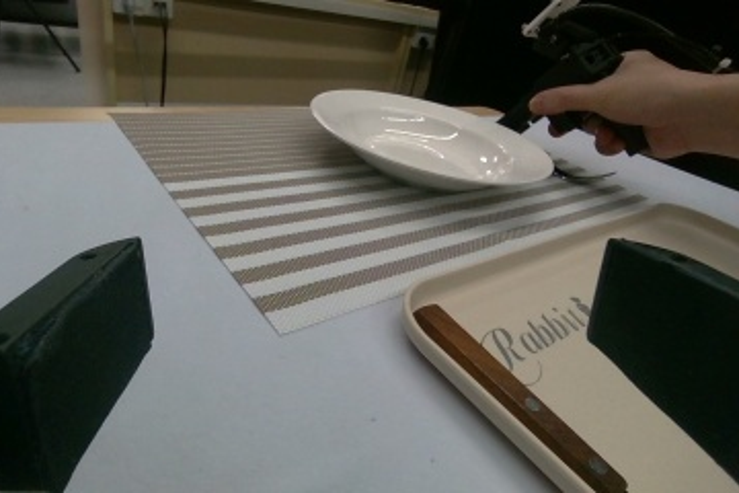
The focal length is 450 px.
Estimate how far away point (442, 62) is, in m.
1.655
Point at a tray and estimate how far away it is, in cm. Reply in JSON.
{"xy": [516, 298], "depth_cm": 25.1}
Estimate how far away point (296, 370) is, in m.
0.183
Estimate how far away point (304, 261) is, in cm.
24.9
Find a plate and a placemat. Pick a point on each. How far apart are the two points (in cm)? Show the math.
Plate: at (444, 148), depth ≈ 44.6 cm
Placemat: at (327, 235), depth ≈ 27.8 cm
Gap across the image ≈ 15.0 cm
Depth gap = 44.6 − 27.8 = 16.8 cm
Straight-line distance = √(gap across the image² + depth gap²) = √(15.0² + 16.8²) = 22.5 cm
